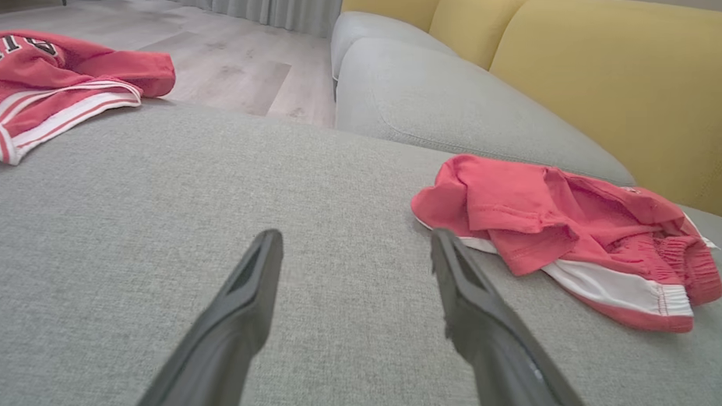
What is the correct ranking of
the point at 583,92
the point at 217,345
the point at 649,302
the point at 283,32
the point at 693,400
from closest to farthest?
the point at 217,345 < the point at 693,400 < the point at 649,302 < the point at 583,92 < the point at 283,32

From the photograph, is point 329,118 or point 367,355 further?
point 329,118

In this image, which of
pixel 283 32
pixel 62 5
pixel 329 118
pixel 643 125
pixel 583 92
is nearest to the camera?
pixel 643 125

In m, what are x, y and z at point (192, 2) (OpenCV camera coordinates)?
(-1.499, -1.787, 3.357)

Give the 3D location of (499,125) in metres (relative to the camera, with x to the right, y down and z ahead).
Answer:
(0.264, -0.147, 0.731)

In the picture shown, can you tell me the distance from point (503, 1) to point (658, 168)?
1202 millimetres

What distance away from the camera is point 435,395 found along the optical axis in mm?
180

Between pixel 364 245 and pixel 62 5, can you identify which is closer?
pixel 364 245

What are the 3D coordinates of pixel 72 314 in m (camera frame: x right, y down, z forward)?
(-0.133, 0.052, 0.170)

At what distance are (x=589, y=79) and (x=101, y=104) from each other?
110.7 centimetres

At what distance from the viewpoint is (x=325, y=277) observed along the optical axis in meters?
0.224

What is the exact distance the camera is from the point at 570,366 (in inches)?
8.33

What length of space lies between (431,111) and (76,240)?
2.008 ft

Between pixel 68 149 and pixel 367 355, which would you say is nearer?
pixel 367 355

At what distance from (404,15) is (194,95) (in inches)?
68.71

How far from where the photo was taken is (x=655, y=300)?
24.2cm

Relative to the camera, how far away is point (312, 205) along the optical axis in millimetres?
283

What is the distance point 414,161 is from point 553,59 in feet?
3.407

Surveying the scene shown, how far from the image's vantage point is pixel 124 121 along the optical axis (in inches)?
13.66

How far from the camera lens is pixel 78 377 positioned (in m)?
0.150

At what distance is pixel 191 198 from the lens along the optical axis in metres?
0.258

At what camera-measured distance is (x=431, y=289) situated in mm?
235

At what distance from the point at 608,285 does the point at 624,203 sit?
0.310 feet
